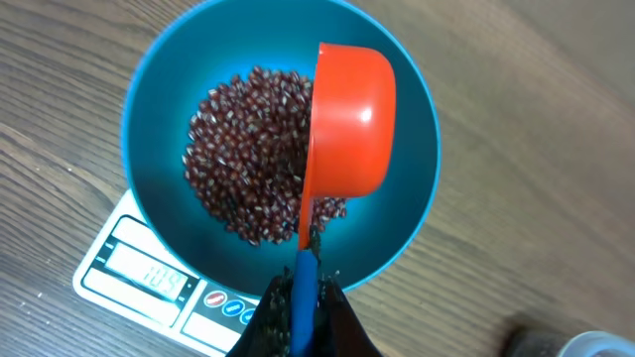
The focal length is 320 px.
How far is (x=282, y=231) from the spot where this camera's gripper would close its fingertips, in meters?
0.121

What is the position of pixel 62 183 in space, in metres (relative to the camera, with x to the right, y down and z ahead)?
(-0.181, 0.005, 0.229)

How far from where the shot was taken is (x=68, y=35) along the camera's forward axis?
0.240 metres

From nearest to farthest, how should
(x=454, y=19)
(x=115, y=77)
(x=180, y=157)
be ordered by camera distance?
(x=180, y=157)
(x=115, y=77)
(x=454, y=19)

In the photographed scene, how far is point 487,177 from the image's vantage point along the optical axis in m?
0.317

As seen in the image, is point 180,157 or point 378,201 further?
point 378,201

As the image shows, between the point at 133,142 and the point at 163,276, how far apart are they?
0.363 feet

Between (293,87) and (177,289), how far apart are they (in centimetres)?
16.2

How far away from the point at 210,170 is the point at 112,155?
0.302 feet

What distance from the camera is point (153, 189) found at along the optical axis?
0.531 ft

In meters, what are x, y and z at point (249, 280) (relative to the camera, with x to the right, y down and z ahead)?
(-0.035, 0.055, 0.173)

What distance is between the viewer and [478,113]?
32.2 centimetres

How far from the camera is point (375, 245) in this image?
0.628ft

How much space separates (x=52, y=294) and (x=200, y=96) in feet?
0.564

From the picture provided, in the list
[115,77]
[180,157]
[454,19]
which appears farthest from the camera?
[454,19]

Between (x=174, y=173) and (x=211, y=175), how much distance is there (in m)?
0.024

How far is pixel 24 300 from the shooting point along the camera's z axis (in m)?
0.217

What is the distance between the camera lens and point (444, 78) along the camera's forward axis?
0.316m

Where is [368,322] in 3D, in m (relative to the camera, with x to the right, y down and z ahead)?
(0.046, 0.124, 0.273)

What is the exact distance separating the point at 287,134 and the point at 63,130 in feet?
0.542

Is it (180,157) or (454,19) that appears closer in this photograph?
(180,157)

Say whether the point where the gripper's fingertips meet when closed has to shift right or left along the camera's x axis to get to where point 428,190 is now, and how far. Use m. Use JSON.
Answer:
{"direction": "right", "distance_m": 0.065}

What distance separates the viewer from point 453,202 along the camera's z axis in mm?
304

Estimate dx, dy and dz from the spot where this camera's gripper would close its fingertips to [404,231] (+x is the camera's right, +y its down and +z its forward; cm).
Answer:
(5.1, -0.4, 8.7)

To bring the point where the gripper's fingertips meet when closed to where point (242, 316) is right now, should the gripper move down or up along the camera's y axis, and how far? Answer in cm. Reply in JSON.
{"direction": "down", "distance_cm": 6.6}

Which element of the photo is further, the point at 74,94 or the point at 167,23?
the point at 167,23

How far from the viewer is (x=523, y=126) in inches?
13.12
